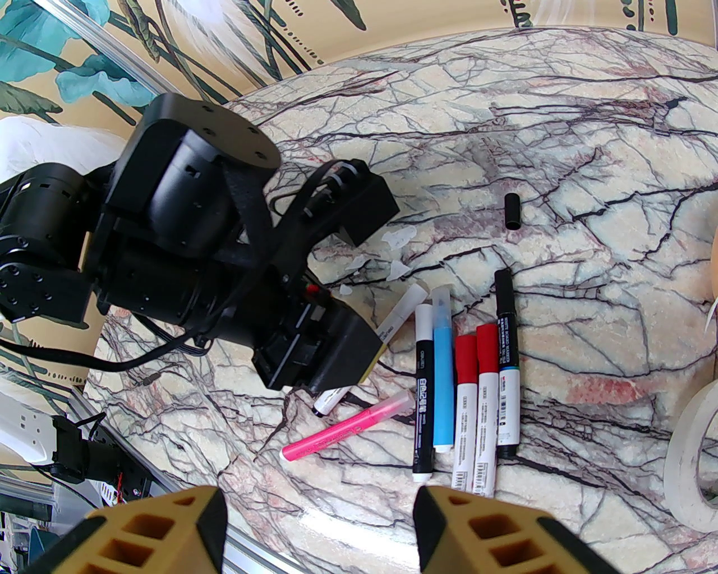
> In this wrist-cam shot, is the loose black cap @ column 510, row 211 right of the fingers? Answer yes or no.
yes
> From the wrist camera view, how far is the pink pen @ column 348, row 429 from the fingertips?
about 21.8 cm
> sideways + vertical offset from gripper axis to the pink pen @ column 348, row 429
right 1.8 cm, then down 15.3 cm
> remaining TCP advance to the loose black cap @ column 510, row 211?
about 23.2 cm
